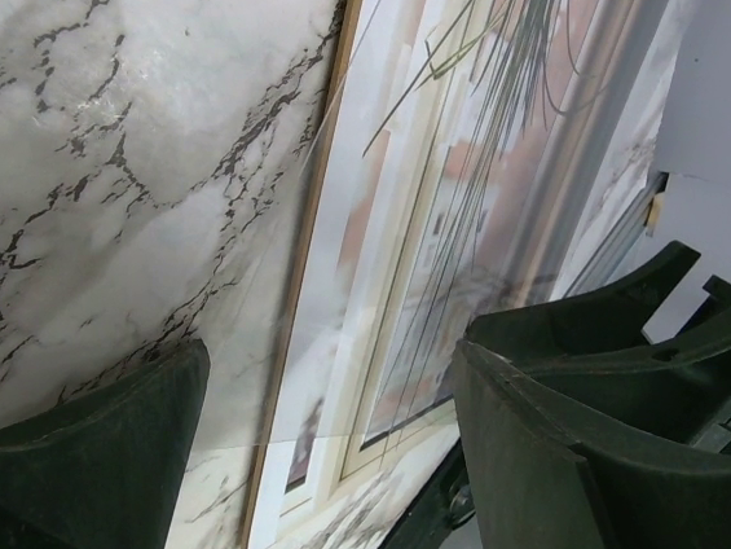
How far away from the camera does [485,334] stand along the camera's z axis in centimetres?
29.4

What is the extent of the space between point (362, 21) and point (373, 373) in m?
0.14

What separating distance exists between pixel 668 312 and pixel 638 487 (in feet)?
0.80

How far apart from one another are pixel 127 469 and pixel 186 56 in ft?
0.29

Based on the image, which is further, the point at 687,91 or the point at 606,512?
the point at 687,91

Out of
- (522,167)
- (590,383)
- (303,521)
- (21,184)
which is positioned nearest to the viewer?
(21,184)

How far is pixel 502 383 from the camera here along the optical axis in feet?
0.36

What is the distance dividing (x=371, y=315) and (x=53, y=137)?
0.14m

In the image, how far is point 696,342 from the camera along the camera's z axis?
0.607 ft

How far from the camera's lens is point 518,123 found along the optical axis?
9.61 inches

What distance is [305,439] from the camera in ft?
0.68

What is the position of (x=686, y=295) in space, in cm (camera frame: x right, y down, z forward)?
(16.4, 1.1, 26.1)

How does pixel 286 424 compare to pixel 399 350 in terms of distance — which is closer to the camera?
pixel 286 424

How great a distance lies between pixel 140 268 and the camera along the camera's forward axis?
0.12m

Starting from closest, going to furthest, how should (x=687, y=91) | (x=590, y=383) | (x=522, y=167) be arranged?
1. (x=590, y=383)
2. (x=522, y=167)
3. (x=687, y=91)

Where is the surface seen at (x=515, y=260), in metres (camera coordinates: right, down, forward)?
(0.092, -0.008, 0.314)

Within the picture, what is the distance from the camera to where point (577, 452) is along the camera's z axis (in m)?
0.07

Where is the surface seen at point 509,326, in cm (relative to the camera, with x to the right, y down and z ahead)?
(8.2, 3.0, 29.0)

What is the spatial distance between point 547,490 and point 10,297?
0.11 meters

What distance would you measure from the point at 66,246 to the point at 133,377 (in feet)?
0.11

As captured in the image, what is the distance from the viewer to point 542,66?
24.1 cm

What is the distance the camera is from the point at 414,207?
0.666 ft

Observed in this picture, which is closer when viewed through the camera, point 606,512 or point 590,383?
point 606,512
